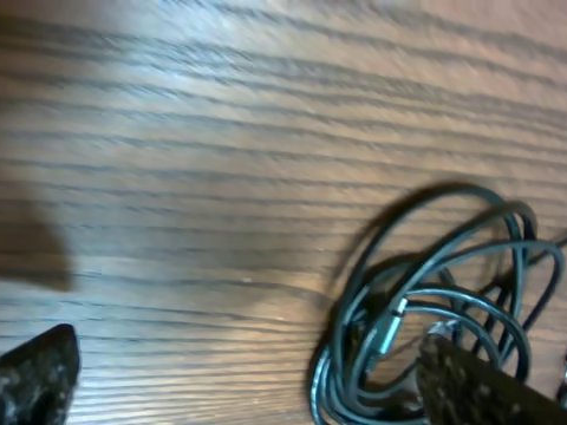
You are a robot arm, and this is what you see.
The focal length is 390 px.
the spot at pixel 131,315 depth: 0.114 meters
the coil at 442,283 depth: 0.169 meters
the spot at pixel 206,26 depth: 0.089 meters
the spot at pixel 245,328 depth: 0.139 meters
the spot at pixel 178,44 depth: 0.088 meters
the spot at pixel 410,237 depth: 0.159 meters
